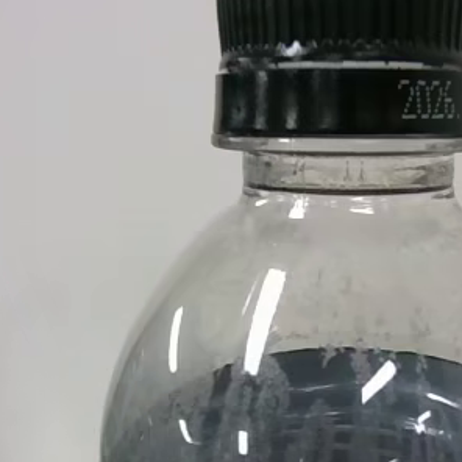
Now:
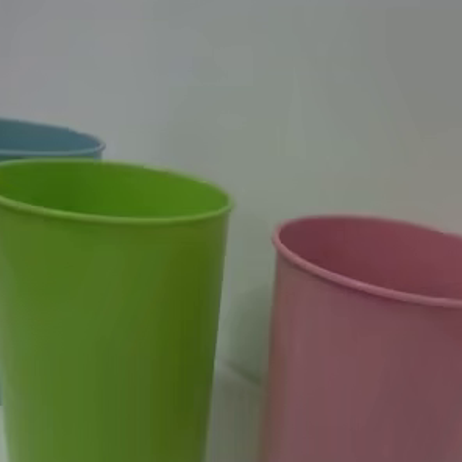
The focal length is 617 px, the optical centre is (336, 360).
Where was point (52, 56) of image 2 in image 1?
[56, 397]
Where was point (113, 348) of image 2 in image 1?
out of view
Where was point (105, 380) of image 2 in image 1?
out of view
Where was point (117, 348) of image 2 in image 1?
out of view
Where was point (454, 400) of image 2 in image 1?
out of view
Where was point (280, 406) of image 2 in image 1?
out of view
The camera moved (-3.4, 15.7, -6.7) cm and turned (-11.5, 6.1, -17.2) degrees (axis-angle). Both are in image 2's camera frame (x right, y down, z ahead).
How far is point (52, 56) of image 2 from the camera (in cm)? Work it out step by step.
Match in image 1: (56, 397)
Lens distortion: too large to triangulate
Depth by eye: about 70.7 cm
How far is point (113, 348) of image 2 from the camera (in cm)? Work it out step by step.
Match in image 1: out of view, so can't triangulate
Depth by eye: about 38.7 cm
